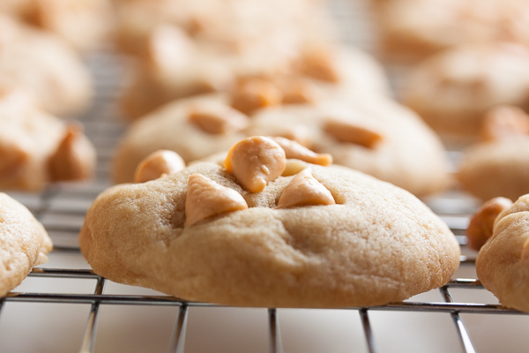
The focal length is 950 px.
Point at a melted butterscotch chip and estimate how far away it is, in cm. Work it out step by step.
Location: (302, 152)
Opposite edges: (270, 138), (331, 162)
Span in pixels = sqrt((331 - 270)^2 + (162 - 138)^2) = 66 px
Real span ≈ 1.1 cm
Depth = focal length * real span / span in pixels = 950 * 1.1 / 66 = 15.8 cm
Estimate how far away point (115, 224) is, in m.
0.151
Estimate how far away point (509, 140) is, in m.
0.206
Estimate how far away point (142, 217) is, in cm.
14.9
